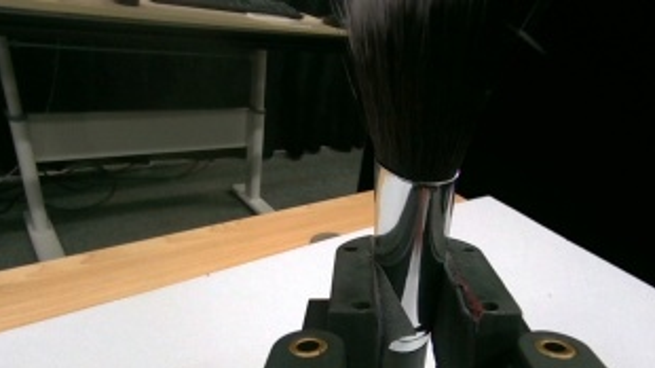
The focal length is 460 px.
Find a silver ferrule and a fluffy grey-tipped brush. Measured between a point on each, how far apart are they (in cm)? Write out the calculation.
Silver ferrule: pixel (413, 204), depth ≈ 8.4 cm
Fluffy grey-tipped brush: pixel (419, 39), depth ≈ 6.4 cm
Offset across the image ≈ 2.1 cm
Depth offset = 8.4 - 6.4 = 2.0 cm
Straight-line distance = sqrt(offset across the image^2 + depth offset^2) = sqrt(2.1^2 + 2.0^2) = 2.9 cm
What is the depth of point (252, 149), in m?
1.730
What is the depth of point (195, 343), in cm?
31.1
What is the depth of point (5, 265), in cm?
135.7
